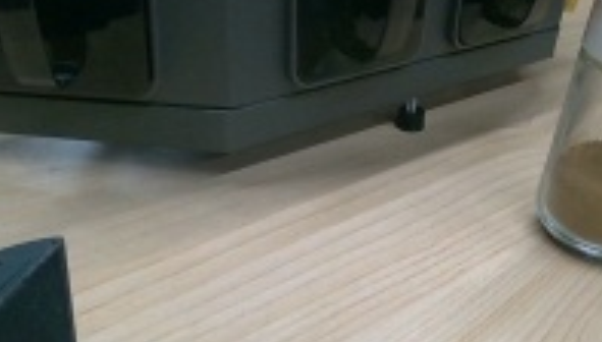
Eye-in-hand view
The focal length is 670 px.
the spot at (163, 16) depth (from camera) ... 303 millimeters
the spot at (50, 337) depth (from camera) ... 86 millimeters
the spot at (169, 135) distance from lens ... 329 millimeters
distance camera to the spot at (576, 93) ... 289 millimeters
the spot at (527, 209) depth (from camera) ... 337 millimeters
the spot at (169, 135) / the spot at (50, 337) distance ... 248 millimeters
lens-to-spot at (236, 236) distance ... 297 millimeters
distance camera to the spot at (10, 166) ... 340 millimeters
